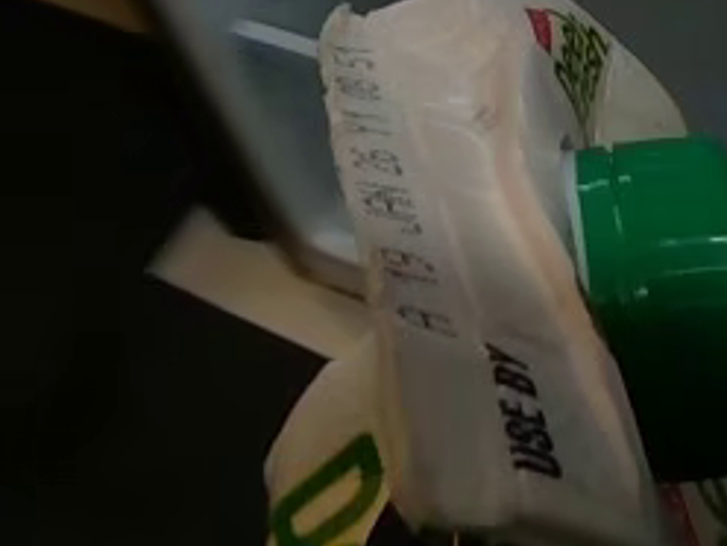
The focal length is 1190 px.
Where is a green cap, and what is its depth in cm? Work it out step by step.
Location: (669, 297)
Edges: (645, 140), (708, 478)
Apparent size = sqrt((708 - 645)^2 + (478 - 140)^2) = 344 px
Real size: about 2.5 cm
Distance = focal length * real size / apparent size = 1190 * 2.5 / 344 = 8.6 cm
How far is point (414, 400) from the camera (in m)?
0.07
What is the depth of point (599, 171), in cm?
8.9
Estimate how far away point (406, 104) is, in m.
0.09
